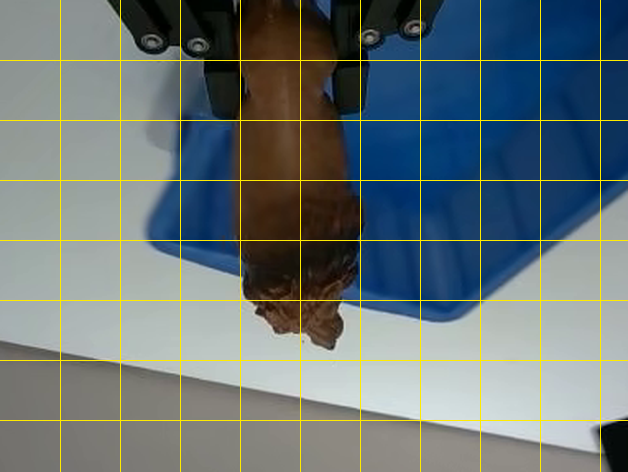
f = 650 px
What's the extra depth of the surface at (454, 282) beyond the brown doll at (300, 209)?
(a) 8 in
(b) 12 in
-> (a)
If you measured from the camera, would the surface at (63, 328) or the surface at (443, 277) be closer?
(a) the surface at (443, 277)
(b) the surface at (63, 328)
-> (a)
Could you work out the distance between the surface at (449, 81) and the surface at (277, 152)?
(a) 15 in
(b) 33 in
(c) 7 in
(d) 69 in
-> (c)
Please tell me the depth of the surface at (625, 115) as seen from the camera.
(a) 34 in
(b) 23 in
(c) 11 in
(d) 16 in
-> (c)
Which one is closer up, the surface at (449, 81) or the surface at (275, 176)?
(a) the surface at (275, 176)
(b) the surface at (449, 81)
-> (a)
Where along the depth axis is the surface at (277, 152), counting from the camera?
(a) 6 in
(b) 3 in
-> (a)
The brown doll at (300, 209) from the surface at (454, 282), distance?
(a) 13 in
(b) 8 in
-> (b)
